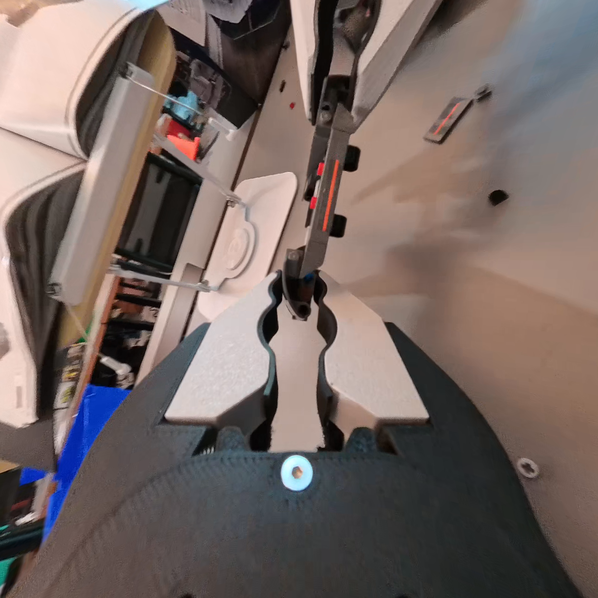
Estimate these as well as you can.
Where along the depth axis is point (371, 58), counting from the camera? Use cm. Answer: about 9.8 cm
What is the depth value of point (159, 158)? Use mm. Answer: about 1094 mm
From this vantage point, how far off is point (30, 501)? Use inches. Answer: about 67.5 in
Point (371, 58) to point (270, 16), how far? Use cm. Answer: about 48.1 cm
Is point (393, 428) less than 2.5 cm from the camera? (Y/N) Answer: N
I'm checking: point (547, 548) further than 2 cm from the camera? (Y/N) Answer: Y
